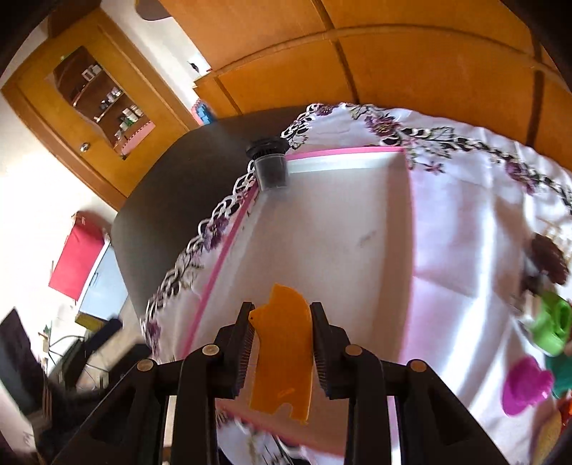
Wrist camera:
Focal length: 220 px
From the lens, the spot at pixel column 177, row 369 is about 7.1 centimeters away.
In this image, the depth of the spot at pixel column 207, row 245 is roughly 31.0 centimeters.
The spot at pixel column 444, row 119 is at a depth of 24.0 centimeters.
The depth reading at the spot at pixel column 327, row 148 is 29.8 centimeters.
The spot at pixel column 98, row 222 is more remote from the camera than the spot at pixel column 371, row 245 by 110.4 centimeters.
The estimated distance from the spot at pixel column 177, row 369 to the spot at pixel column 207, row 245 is 25.4 centimeters.
